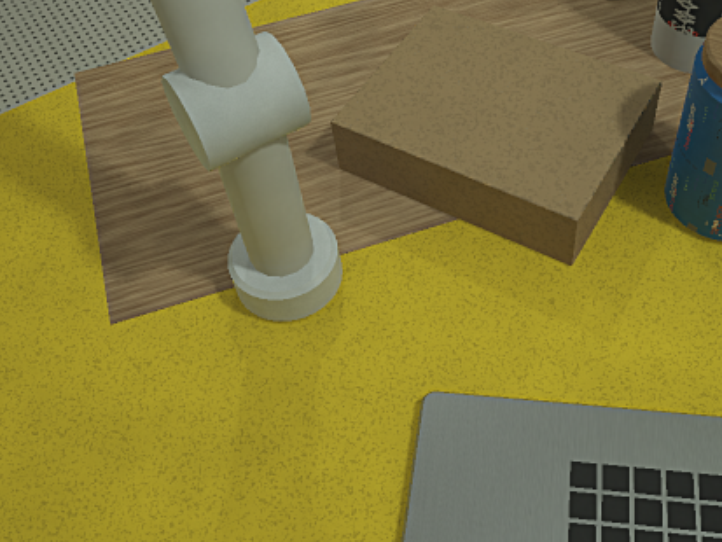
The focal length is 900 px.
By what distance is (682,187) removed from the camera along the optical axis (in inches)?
24.77

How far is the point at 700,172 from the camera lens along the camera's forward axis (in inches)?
23.68

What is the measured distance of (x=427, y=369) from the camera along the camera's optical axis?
613 millimetres

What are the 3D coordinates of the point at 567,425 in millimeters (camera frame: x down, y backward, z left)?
(97, -565, -129)

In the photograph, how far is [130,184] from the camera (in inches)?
29.18

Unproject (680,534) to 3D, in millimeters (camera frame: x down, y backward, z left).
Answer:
(152, -517, -184)

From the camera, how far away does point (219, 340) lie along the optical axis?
64.6 cm

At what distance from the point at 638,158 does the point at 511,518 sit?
31.5 cm

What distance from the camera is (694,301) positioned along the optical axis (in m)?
0.619

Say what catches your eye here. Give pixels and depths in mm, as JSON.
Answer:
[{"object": "box", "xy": [499, 130], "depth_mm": 659}]

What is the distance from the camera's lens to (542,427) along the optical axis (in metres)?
0.566

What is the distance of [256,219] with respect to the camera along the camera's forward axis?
22.73 inches
